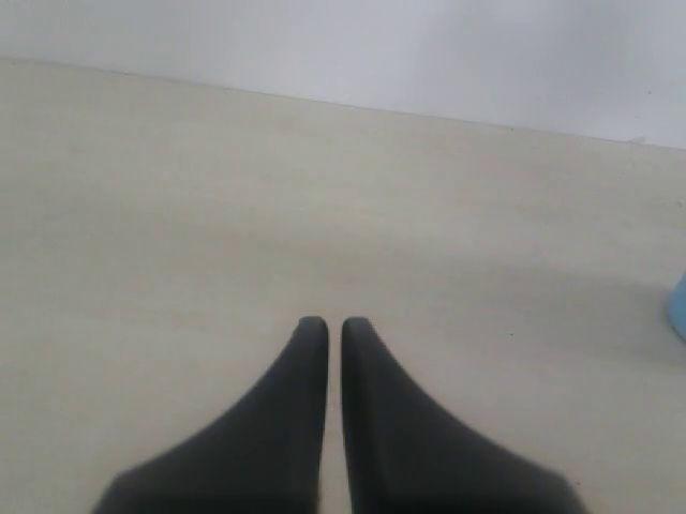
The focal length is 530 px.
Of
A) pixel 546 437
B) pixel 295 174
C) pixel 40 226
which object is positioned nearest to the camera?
pixel 546 437

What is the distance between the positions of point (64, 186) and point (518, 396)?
1.284ft

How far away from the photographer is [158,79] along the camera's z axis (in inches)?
26.20

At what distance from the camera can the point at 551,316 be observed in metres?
0.39

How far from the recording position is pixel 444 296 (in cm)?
39.6

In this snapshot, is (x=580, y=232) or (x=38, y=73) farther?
(x=38, y=73)

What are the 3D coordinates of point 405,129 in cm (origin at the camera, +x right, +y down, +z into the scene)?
(7.8, -12.5, 63.4)

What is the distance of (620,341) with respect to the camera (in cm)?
37.6

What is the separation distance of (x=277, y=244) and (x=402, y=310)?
0.377 ft

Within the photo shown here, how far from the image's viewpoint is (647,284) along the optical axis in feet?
1.42

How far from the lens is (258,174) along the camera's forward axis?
0.51 meters

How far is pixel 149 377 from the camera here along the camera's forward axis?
30.8cm

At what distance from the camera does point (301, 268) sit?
1.325 ft

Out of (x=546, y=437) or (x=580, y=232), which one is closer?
(x=546, y=437)

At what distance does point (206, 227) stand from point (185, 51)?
1.017ft

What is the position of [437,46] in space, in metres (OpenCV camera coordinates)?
(0.114, -0.219, 0.622)

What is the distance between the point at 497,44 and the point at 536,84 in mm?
71

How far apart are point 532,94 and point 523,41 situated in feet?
0.22

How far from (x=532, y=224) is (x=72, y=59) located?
56.6 cm

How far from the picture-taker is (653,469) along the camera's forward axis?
11.61 inches

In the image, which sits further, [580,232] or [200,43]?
[200,43]

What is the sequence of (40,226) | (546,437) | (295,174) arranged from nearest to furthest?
(546,437), (40,226), (295,174)

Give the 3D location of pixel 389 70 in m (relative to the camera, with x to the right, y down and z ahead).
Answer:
(0.059, -0.199, 0.643)
